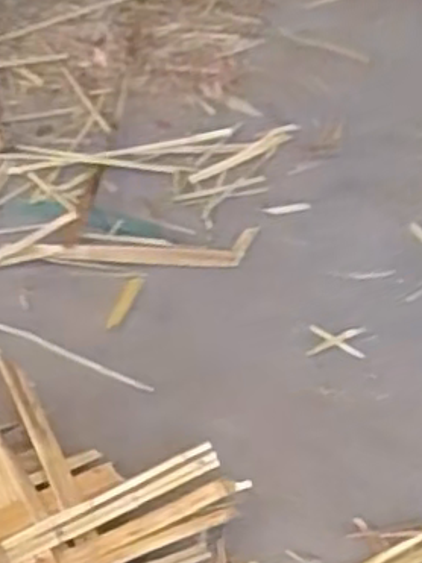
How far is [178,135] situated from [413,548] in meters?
0.619

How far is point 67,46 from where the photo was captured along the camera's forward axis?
1.240 meters

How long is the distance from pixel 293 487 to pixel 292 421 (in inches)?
2.60

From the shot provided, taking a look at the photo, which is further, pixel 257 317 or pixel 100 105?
pixel 100 105

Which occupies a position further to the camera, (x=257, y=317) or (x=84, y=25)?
(x=84, y=25)

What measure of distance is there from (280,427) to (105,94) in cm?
63.4

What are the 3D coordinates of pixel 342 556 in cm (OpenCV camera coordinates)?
(8.7, 18.3, 55.5)

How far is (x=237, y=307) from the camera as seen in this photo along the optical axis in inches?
30.78

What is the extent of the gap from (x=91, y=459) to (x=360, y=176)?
45.2cm

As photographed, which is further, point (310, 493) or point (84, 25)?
point (84, 25)

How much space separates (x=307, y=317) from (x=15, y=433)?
26.4cm

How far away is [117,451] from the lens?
681 mm

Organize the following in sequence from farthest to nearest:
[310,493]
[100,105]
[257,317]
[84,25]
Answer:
[84,25] → [100,105] → [257,317] → [310,493]

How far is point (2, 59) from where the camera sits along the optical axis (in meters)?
1.261

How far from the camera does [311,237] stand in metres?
0.864

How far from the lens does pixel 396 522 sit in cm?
57.1

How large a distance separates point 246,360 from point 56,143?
455 millimetres

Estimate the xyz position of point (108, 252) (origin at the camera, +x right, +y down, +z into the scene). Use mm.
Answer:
(-98, -25, 875)

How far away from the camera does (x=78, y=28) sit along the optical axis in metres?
1.265

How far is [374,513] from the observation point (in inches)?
22.79

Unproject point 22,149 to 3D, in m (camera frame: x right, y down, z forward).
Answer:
(-0.213, -0.145, 1.058)

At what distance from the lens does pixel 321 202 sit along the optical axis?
0.907 m

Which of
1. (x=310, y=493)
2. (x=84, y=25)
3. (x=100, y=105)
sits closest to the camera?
(x=310, y=493)
